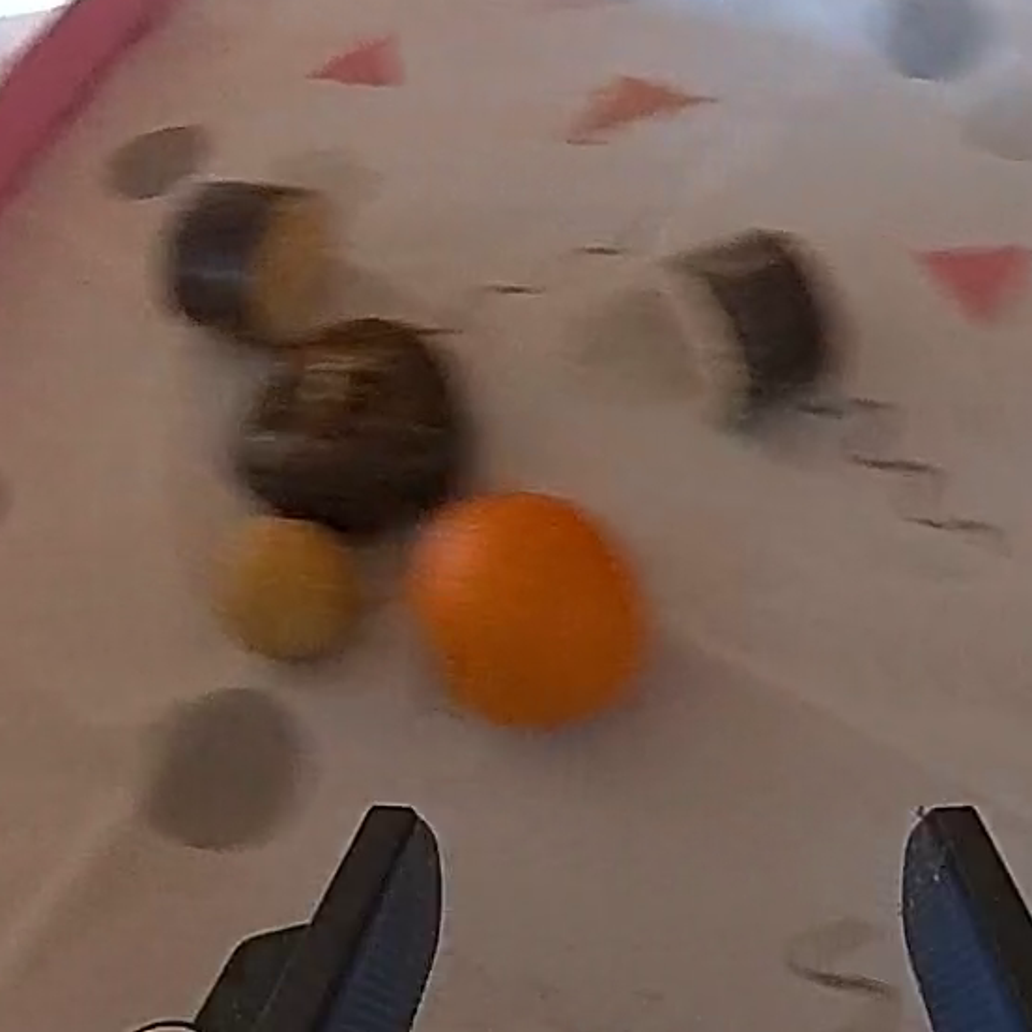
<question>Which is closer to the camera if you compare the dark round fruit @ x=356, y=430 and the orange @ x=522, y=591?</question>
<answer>The orange</answer>
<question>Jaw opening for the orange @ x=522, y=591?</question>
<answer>3.5 centimetres</answer>
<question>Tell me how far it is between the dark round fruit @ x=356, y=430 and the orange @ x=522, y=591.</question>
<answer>5.5 centimetres</answer>
